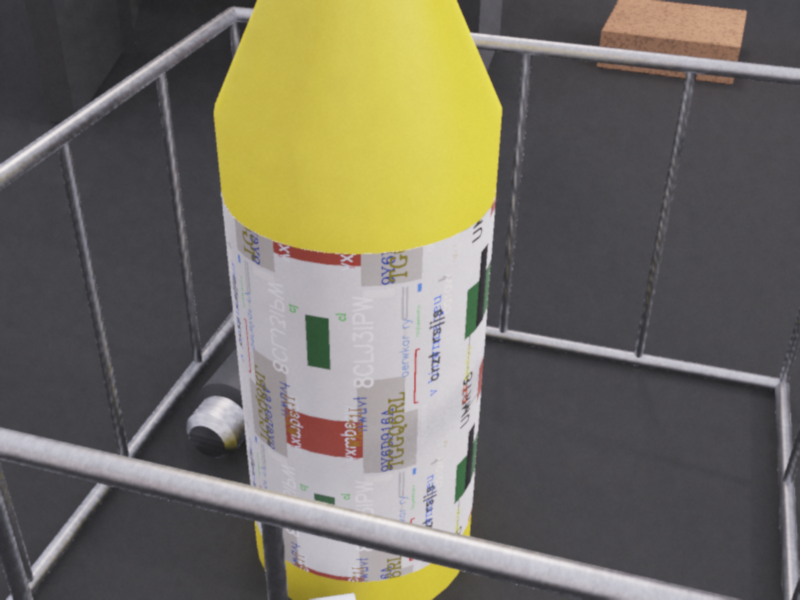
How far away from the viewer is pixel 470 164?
0.642 ft

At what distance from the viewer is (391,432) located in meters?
0.223

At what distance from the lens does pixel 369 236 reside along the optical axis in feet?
0.634

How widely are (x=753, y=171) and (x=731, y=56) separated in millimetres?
119

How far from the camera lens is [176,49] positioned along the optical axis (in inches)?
11.34

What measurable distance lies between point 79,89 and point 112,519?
30.7 centimetres

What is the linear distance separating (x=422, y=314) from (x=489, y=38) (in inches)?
5.01

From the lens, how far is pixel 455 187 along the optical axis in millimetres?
195

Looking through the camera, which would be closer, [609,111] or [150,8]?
[609,111]

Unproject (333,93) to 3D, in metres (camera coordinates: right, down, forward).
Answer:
(-0.013, -0.039, 0.183)

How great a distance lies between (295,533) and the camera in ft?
0.810

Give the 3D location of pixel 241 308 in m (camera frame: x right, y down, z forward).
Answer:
(-0.036, 0.002, 0.221)

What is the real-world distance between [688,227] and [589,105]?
0.141m

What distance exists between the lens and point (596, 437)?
12.58 inches

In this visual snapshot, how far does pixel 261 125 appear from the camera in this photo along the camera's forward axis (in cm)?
18.9

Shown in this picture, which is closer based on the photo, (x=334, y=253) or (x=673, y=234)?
(x=334, y=253)

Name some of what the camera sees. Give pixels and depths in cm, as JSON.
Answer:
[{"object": "box", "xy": [674, 33], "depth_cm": 58.4}]

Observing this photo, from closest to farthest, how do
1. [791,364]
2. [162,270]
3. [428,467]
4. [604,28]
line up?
[428,467]
[791,364]
[162,270]
[604,28]
